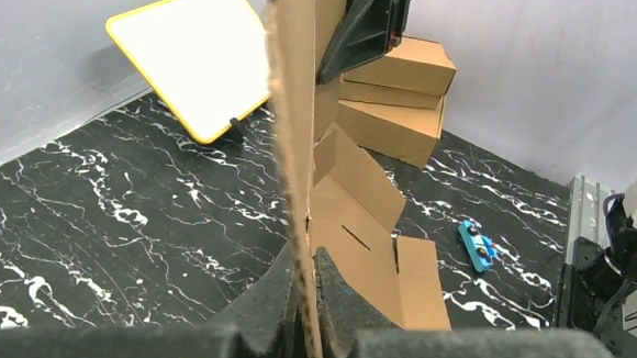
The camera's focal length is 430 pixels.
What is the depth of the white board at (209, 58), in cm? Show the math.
Real span ≈ 20.9 cm
Edge pixels: (165, 0), (250, 112)
Span in pixels = √((250 − 165)² + (112 − 0)²) = 141 px
Distance = focal length × real span / span in pixels = 430 × 20.9 / 141 = 63.7 cm
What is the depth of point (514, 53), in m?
0.762
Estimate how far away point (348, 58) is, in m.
0.373
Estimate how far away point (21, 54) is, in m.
0.530
